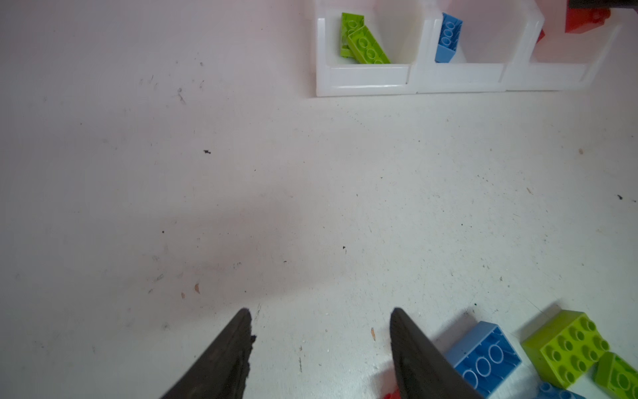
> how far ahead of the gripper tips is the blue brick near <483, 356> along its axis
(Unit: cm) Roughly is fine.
~5 cm.
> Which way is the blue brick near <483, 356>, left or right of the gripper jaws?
Right.
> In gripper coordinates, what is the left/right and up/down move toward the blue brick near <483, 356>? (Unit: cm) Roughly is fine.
Right: 14 cm, then down: 11 cm.
